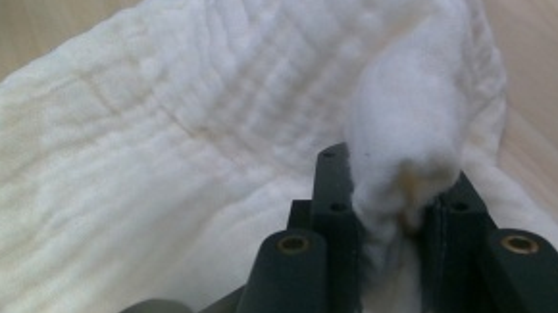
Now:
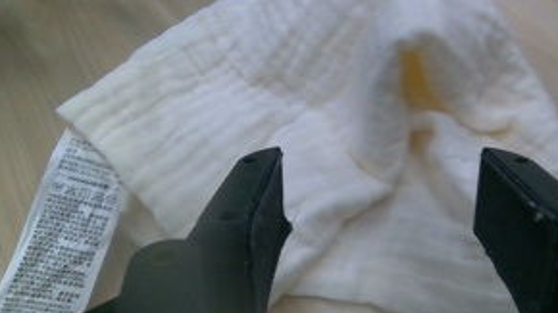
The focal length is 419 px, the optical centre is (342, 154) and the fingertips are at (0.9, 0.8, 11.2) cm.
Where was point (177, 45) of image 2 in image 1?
[75, 69]
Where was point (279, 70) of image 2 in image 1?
[229, 124]
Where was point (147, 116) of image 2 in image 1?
[12, 186]
